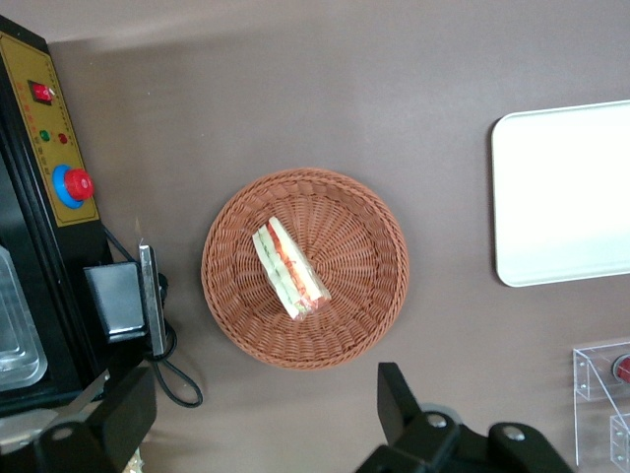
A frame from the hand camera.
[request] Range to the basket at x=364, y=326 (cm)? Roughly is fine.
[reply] 58 centimetres
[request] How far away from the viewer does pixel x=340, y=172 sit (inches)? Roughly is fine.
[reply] 22 inches
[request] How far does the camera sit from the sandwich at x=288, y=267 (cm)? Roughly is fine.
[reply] 50 centimetres
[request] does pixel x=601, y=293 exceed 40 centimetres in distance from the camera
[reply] yes
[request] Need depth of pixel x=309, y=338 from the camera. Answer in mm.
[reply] 594 millimetres
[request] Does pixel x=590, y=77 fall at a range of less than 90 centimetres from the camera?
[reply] yes
